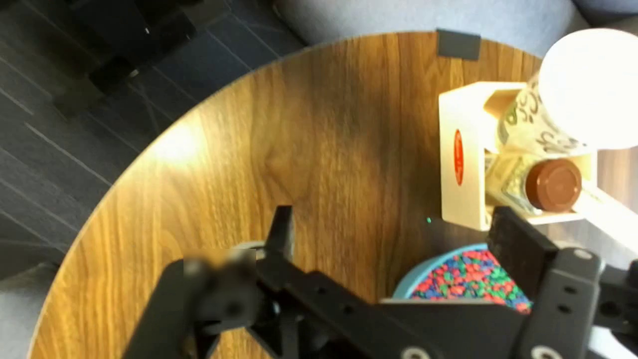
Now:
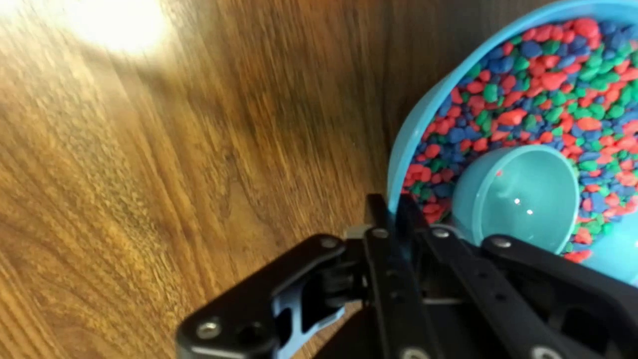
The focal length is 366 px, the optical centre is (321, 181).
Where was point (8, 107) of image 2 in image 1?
[204, 244]
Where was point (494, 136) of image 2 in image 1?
hidden
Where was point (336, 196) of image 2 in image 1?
hidden
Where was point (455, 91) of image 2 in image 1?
[428, 280]
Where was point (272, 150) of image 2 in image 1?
hidden
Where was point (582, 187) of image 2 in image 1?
hidden
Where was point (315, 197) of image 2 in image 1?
hidden
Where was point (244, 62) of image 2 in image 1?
[323, 241]
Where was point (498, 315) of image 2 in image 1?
on the gripper
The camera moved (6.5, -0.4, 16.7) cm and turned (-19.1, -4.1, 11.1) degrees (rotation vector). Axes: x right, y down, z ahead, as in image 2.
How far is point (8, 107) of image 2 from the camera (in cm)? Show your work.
Same point in image 1: (204, 244)
Lens distortion: small
With the camera's turn undone = (204, 244) rotated by (19.1, 4.1, -11.1) degrees = (236, 140)
Parallax in x = 236 − 8 = 228 px
Pixels from centre = 236 − 321 = -85 px
Depth = (focal length × move right − pixels from centre × move ahead) / parallax = (366 × 6.5 − (-85) × 16.7) / 228 = (2379 − (-1419.5)) / 228 = 3798.5 / 228 = 16.7 cm
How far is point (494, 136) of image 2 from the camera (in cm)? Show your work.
Same point in image 1: hidden, so can't triangulate
Estimated depth ≈ 17.8 cm
